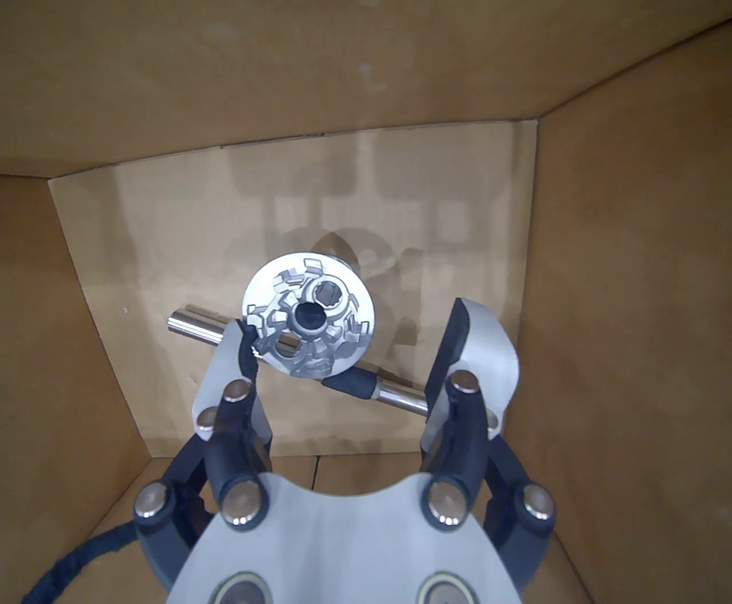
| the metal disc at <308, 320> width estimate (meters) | 0.051 |
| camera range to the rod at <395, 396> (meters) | 0.183 |
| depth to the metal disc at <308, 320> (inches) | 5.0 |
